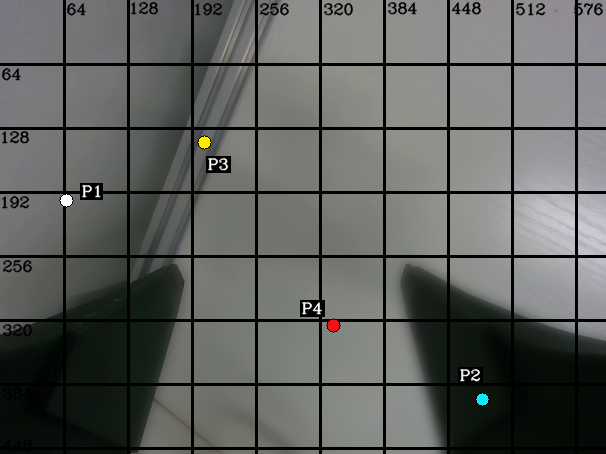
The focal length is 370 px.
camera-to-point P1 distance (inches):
12.8
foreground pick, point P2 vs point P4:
point P2
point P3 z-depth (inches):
12.0
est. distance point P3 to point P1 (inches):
5.4
